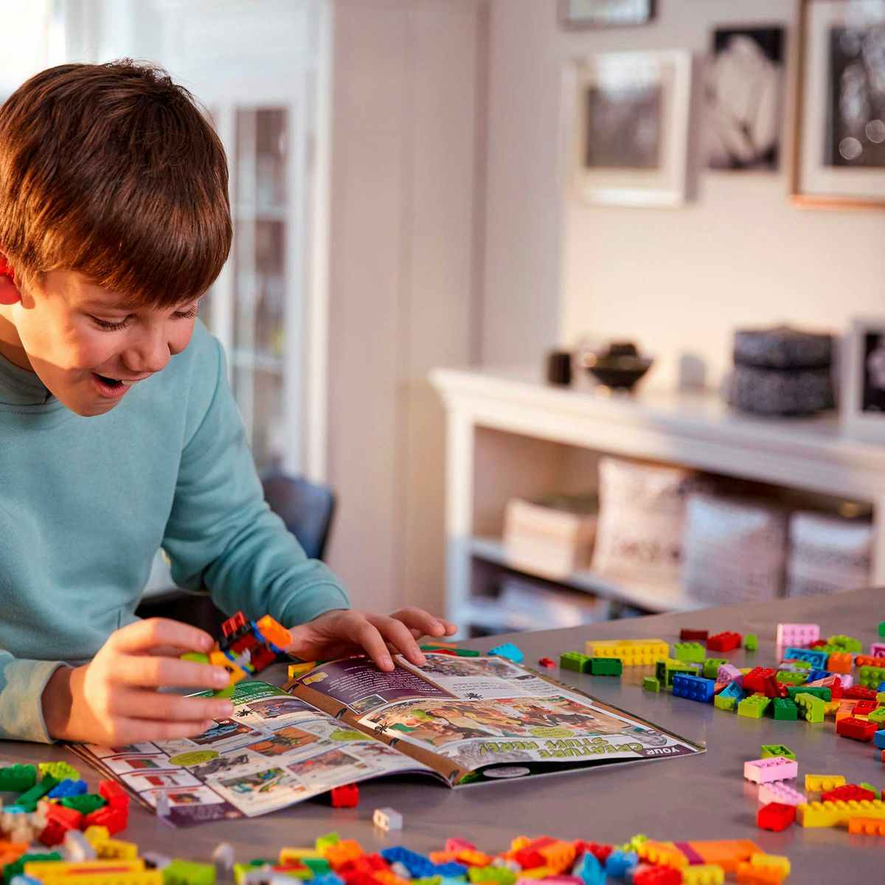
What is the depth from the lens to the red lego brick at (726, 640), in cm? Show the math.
Opposite edges: (705, 641), (742, 641)
Actual span parallel to the image plane ≈ 3.7 cm
Apparent span = 742 - 705 = 37 px
Focal length ≈ 1450 px
Depth = focal length · actual span / apparent span = 1450 · 3.7 / 37 = 145.0 cm
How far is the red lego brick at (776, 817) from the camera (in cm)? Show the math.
Opposite edges: (756, 817), (796, 817)
Actual span parallel to the image plane ≈ 2.8 cm
Apparent span = 796 - 756 = 40 px
Depth = focal length · actual span / apparent span = 1450 · 2.8 / 40 = 101.5 cm
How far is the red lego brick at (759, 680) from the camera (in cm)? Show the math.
Opposite edges: (742, 682), (778, 682)
Actual span parallel to the image plane ≈ 3.3 cm
Apparent span = 778 - 742 = 36 px
Depth = focal length · actual span / apparent span = 1450 · 3.3 / 36 = 132.9 cm
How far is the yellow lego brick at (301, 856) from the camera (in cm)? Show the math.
Opposite edges: (278, 860), (323, 858)
Actual span parallel to the image plane ≈ 2.9 cm
Apparent span = √((323 - 278)² + (860 - 858)²) = 45 px
Depth = focal length · actual span / apparent span = 1450 · 2.9 / 45 = 93.4 cm
